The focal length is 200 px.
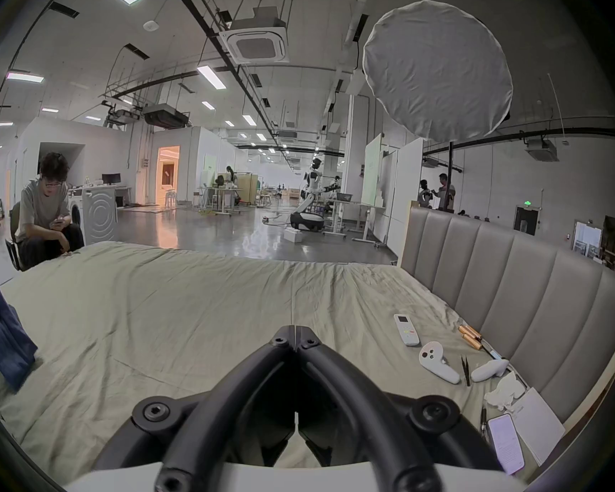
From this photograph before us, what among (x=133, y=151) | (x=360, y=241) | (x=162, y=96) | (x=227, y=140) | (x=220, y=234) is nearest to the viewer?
(x=220, y=234)

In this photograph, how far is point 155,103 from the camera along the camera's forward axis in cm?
444.3

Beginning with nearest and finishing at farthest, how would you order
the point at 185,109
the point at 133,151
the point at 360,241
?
1. the point at 360,241
2. the point at 133,151
3. the point at 185,109

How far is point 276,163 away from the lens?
22.656 feet

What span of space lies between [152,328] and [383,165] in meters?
4.390

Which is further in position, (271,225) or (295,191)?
(295,191)

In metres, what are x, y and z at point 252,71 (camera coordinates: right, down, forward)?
(-1.741, -5.729, 4.866)

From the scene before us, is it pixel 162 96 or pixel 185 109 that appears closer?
pixel 162 96

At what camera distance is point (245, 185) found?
21.955ft

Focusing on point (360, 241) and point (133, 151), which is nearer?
point (360, 241)

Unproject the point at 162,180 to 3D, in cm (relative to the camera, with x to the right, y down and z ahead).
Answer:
(-546.3, -247.3, 610.8)

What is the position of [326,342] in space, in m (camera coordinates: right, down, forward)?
(0.049, 0.243, 0.476)

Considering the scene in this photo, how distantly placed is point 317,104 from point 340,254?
6.120m

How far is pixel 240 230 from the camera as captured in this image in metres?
3.908

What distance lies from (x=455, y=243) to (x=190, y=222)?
4.769 meters

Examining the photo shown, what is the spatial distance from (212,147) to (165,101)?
8.459ft

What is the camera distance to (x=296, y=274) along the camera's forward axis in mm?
875

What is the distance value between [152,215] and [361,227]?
5794 mm

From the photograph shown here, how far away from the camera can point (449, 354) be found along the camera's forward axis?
417 mm

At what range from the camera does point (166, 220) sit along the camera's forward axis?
414.7 centimetres

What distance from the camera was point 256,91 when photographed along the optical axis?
19.044 ft

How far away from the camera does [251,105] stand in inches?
233.20

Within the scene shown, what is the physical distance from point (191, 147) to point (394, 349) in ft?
25.597
